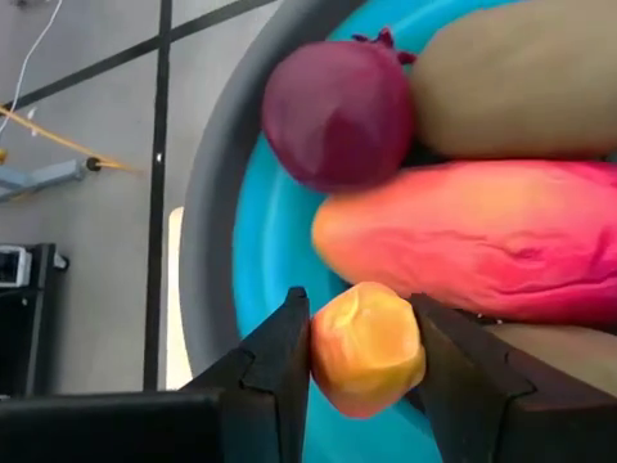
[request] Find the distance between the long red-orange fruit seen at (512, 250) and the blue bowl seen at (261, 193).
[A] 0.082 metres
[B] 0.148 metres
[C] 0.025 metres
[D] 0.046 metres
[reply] [A] 0.082 metres
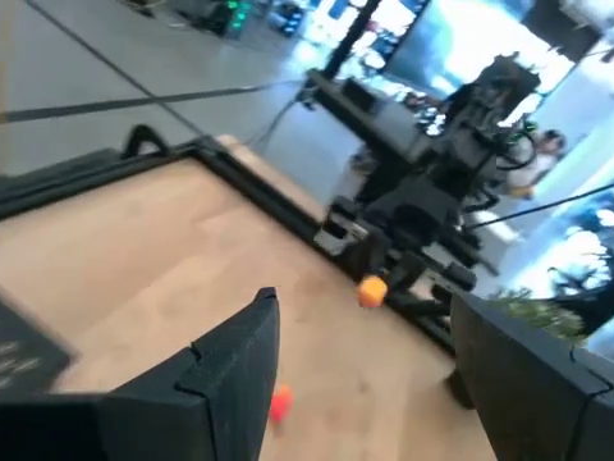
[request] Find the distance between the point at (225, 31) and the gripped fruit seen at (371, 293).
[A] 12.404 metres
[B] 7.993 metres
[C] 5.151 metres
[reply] [C] 5.151 metres
